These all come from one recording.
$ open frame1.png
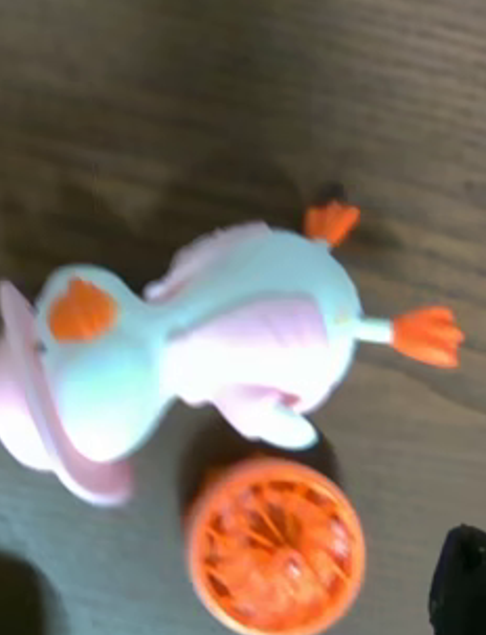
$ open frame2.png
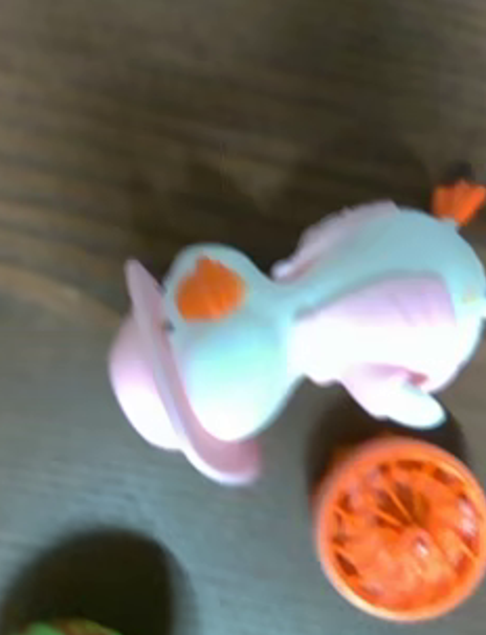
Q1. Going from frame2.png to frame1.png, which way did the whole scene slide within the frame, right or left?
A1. left

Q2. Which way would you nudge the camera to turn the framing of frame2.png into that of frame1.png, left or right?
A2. right

